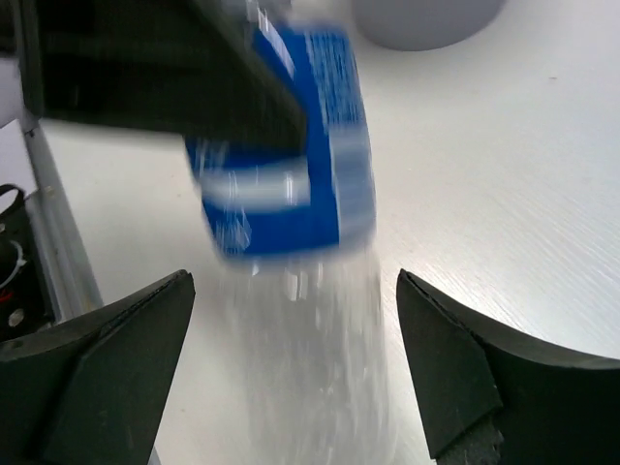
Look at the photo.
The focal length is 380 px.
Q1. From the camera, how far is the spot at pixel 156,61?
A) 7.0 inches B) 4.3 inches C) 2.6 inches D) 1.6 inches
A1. B

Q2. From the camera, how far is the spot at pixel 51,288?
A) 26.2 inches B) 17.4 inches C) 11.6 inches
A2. B

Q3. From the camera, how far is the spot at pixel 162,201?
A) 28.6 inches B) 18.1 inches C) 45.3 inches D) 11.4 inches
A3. B

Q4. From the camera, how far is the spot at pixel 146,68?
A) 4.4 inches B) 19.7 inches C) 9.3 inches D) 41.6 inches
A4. A

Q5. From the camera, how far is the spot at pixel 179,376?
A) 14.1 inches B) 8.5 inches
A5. A

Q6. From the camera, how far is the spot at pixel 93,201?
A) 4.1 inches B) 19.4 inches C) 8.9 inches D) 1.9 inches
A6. B

